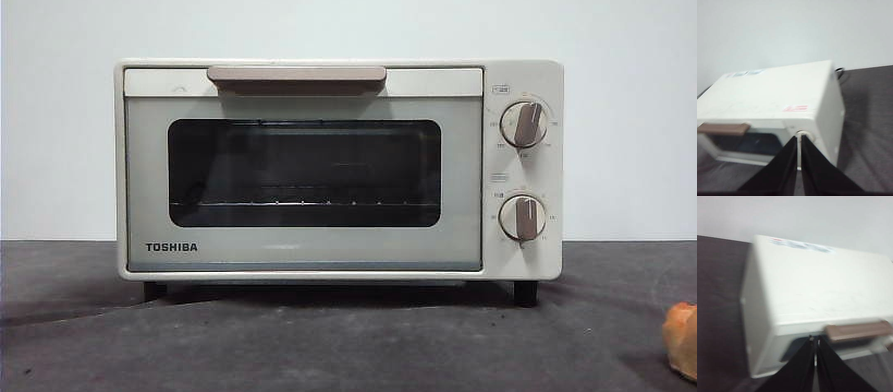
**Left or right of the claw is the oven at pixel (825,296)?**
right

**In order to align with the handle at pixel (859,332), should the arm translate left or right?**
right

**After going 40 cm forward, am I still short of the oven at pixel (825,296)? True or false?**
false

